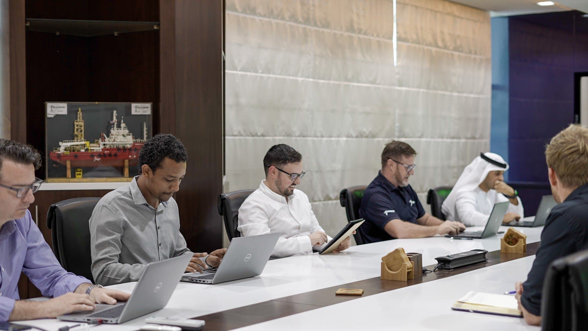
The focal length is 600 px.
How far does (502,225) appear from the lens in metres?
4.37

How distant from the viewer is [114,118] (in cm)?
352

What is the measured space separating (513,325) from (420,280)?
706 millimetres

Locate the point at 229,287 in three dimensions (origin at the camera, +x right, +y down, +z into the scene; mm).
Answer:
(-245, 463, 2258)

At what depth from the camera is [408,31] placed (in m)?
6.51

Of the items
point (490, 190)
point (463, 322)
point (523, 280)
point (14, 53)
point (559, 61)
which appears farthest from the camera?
point (559, 61)

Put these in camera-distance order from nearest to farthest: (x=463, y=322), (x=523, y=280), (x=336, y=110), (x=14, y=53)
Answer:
(x=463, y=322), (x=523, y=280), (x=14, y=53), (x=336, y=110)

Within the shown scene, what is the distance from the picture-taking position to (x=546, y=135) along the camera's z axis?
739 centimetres

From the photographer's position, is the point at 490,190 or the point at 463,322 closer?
the point at 463,322

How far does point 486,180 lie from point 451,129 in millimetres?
2374

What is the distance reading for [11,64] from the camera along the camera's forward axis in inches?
129

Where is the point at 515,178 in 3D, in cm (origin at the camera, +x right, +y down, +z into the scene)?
(284, 17, 765)

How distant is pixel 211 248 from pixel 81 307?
6.65 ft

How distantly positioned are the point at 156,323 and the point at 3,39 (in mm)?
2265

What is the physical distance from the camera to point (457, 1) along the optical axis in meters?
6.88

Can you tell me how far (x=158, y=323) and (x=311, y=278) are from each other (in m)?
0.89

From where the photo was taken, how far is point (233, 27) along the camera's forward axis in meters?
4.91

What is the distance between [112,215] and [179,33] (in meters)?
1.50

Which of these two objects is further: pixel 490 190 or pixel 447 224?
pixel 490 190

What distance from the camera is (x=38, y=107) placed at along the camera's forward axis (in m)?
3.79

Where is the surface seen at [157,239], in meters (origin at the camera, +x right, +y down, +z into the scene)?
(-0.61, 0.33, 2.67)

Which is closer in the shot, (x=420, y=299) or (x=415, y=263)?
(x=420, y=299)

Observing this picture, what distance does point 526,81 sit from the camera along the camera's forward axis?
7.40m
